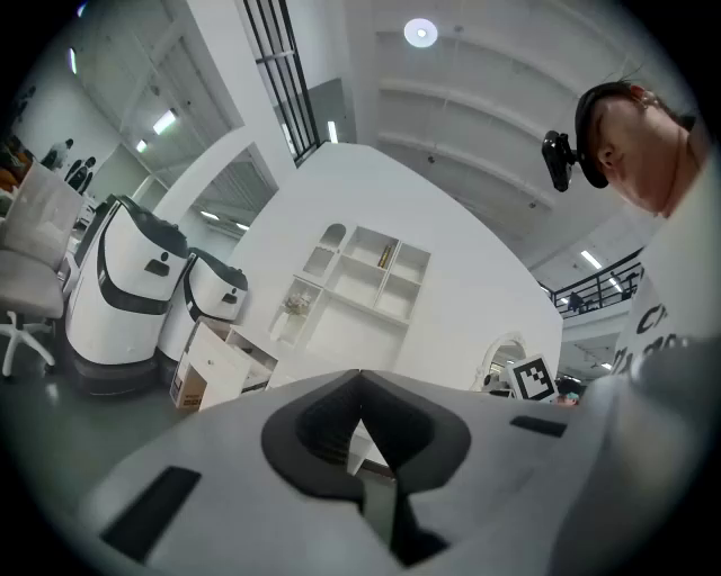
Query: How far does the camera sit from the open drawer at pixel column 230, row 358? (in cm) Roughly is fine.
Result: 61
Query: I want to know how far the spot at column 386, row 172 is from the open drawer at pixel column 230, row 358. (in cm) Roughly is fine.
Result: 261
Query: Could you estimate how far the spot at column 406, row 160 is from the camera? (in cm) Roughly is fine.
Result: 413
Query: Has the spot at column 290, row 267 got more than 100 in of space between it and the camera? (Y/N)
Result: N.
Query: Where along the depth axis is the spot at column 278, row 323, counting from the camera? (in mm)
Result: 1132
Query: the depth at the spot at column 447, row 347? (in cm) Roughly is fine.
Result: 136
